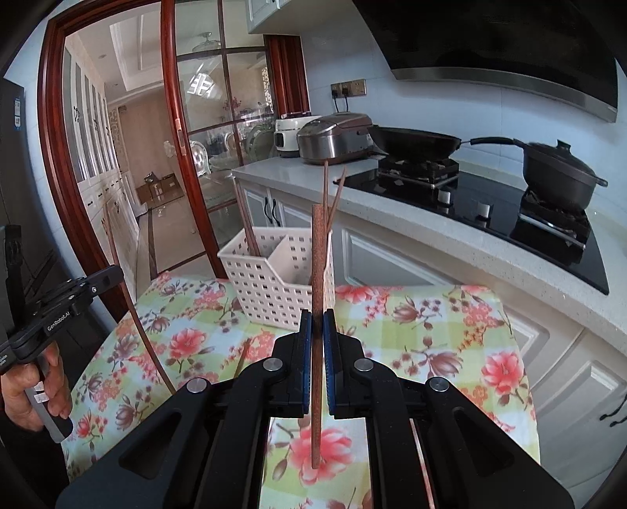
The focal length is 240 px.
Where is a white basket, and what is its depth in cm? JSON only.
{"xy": [270, 285], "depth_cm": 32.4}
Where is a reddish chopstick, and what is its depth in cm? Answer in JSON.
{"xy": [318, 306], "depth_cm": 12.7}
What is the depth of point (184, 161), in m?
1.118
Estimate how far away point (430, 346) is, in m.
0.317
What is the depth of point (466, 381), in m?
0.254
